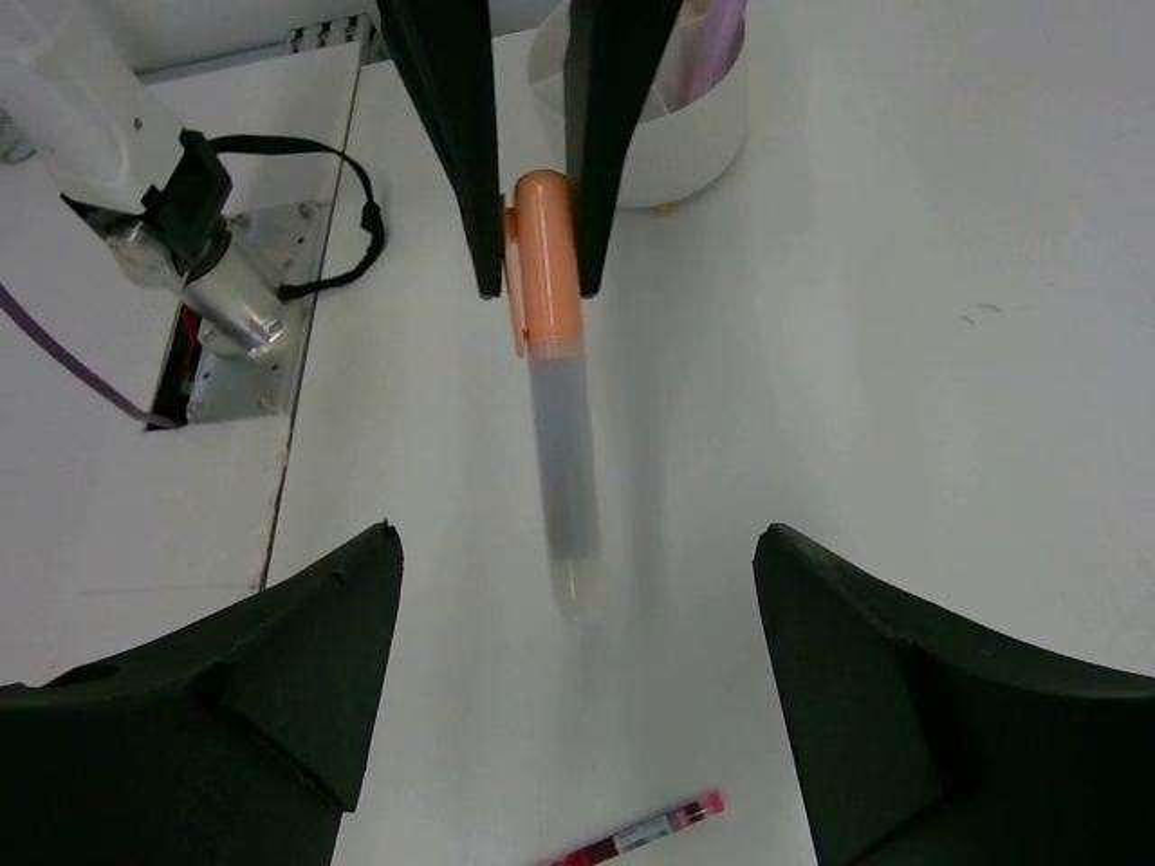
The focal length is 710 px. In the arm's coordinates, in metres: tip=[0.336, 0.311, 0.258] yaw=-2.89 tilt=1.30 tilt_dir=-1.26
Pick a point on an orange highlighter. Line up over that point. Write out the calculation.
Orange highlighter: pixel (538, 221)
Spot straight below the gripper: (687, 683)
Error right in the image ≈ -0.006 m
Error up in the image ≈ 0.077 m
Image right, in the arm's axes = (cos(yaw), sin(yaw)) = (cos(-2.89), sin(-2.89)) = (-0.969, -0.249)
Image up, in the arm's axes = (-sin(yaw), cos(yaw)) = (0.249, -0.969)
Move = error right × image right + error up × image up = -0.006 × (-0.969, -0.249) + 0.077 × (0.249, -0.969) = (0.025, -0.073) m
Target = tip + move = (0.336, 0.311) + (0.025, -0.073) = (0.361, 0.238) m
Length of the move = √(0.025² + (-0.073)²) = 0.077 m
Lined up already (within 0.02 m)? 0.077 ≥ 0.02, so no
